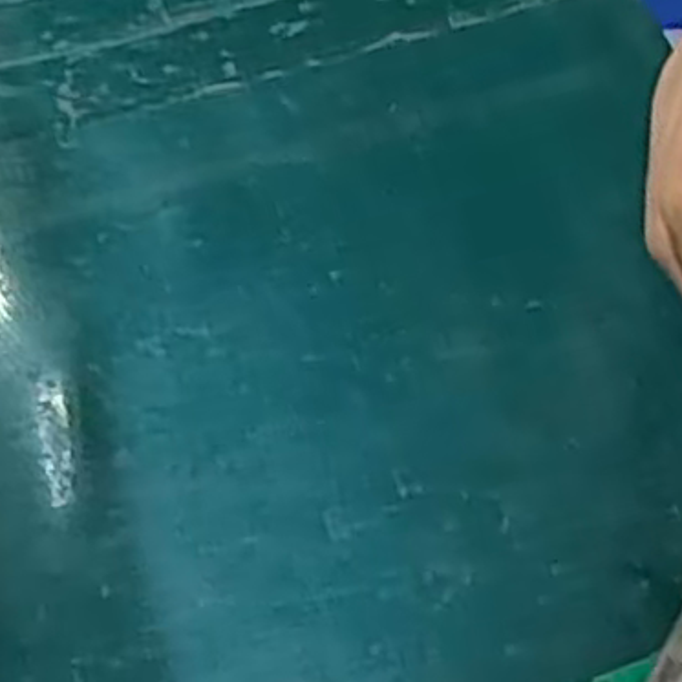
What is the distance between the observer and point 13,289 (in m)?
0.275

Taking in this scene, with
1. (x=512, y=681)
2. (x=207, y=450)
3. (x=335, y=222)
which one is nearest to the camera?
(x=512, y=681)

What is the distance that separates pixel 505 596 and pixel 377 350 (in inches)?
2.38

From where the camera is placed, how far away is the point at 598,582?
240 millimetres

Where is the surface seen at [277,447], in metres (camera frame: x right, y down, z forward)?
(-0.013, 0.022, 0.257)

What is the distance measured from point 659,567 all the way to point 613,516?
0.044ft

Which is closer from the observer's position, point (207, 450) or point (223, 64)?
point (207, 450)

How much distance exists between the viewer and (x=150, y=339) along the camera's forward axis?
0.885 ft

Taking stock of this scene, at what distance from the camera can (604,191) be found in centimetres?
29.0

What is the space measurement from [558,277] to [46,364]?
116 mm

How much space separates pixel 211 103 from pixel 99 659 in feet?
0.455

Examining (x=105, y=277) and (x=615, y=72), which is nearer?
(x=105, y=277)

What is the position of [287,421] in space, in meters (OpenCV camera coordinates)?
(-0.011, 0.017, 0.260)

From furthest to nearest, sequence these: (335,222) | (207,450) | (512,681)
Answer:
1. (335,222)
2. (207,450)
3. (512,681)

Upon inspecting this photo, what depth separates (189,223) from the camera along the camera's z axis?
0.933ft

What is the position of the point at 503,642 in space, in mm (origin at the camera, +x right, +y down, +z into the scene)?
(31, 57, 235)

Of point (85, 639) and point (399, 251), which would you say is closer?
point (85, 639)

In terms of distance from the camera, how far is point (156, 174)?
29.1 cm

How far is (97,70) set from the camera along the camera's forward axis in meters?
0.308

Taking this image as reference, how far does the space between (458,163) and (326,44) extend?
50mm

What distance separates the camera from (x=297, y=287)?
0.276m

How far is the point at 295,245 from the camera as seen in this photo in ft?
0.924

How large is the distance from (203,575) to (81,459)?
37 millimetres
